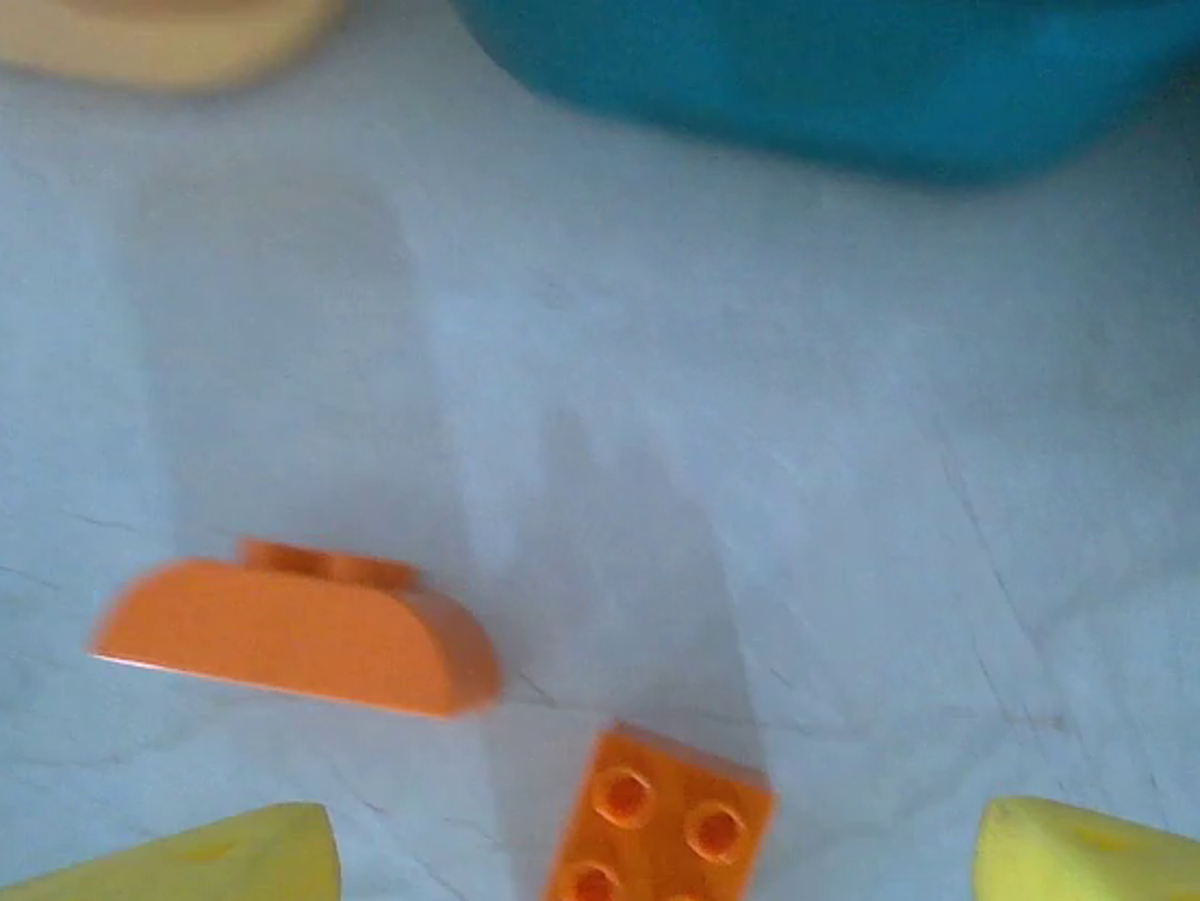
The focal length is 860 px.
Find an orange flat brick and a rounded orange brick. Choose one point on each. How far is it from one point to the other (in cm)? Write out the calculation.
Orange flat brick: at (647, 891), depth ≈ 14.0 cm
Rounded orange brick: at (302, 635), depth ≈ 13.9 cm
Offset in the image plane ≈ 7.1 cm
Depth offset = 14.0 - 13.9 = 0.1 cm
Total distance = √(offset in the image plane² + depth offset²) = √(7.1² + 0.1²) = 7.1 cm
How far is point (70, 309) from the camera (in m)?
0.18
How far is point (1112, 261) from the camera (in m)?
0.17
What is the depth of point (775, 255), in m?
0.17
